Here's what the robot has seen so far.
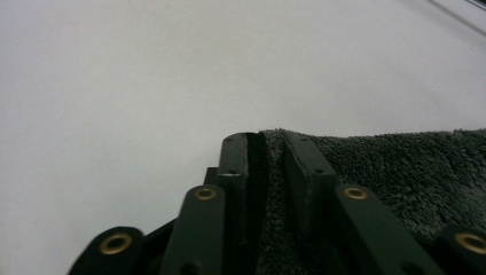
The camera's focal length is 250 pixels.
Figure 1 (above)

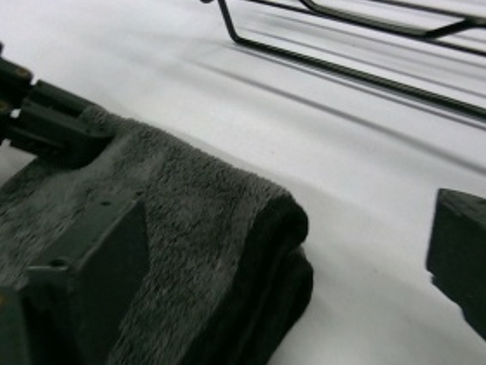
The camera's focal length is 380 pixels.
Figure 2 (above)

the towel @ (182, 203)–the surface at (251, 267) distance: 4cm
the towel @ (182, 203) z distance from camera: 15cm
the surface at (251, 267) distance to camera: 12cm
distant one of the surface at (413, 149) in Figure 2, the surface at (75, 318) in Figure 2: the surface at (413, 149) in Figure 2
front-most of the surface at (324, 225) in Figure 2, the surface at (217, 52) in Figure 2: the surface at (324, 225) in Figure 2
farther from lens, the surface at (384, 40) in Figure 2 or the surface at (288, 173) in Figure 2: the surface at (384, 40) in Figure 2
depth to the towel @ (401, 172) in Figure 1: 10cm
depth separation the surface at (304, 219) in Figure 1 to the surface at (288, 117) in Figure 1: 6cm
